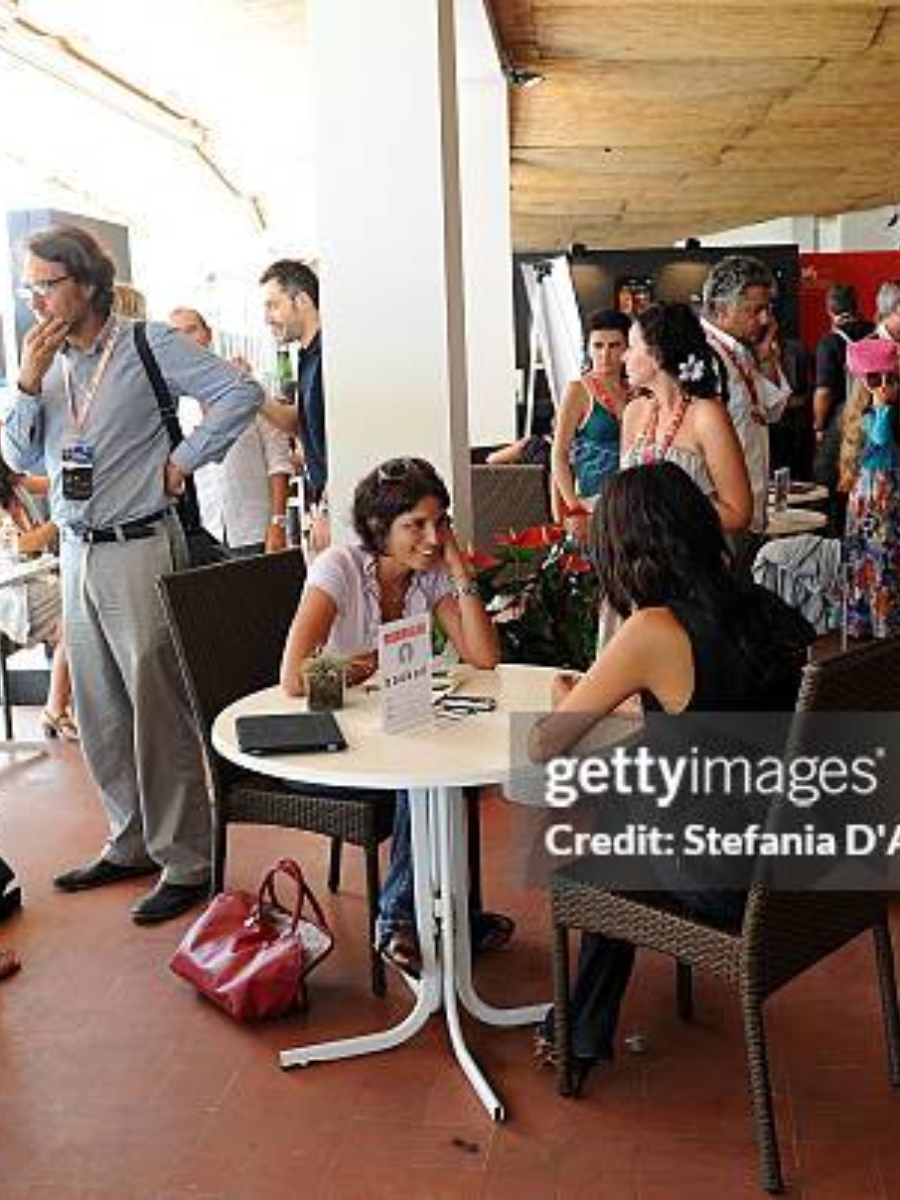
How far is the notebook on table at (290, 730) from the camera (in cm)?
262.9
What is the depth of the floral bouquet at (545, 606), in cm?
345.7
